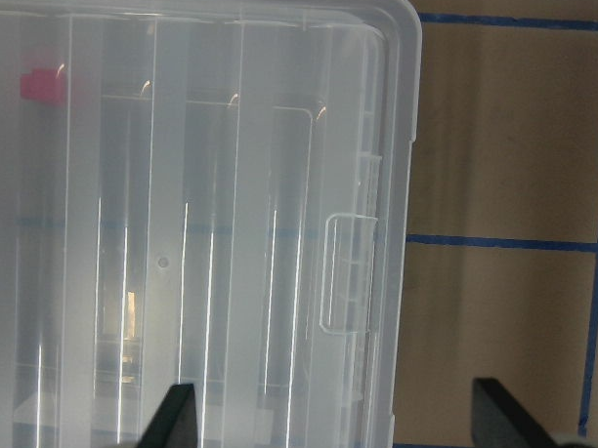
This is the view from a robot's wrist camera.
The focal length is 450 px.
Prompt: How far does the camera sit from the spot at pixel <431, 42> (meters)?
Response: 0.487 meters.

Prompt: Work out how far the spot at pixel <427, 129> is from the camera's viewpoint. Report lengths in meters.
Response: 0.493 meters.

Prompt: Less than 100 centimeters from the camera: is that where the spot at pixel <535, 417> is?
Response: Yep.

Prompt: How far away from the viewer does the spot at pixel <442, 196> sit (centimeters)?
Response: 49.7 centimeters.

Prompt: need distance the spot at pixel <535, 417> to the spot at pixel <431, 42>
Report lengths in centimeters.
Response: 43.3 centimeters.

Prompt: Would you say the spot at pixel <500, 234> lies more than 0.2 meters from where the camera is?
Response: Yep.

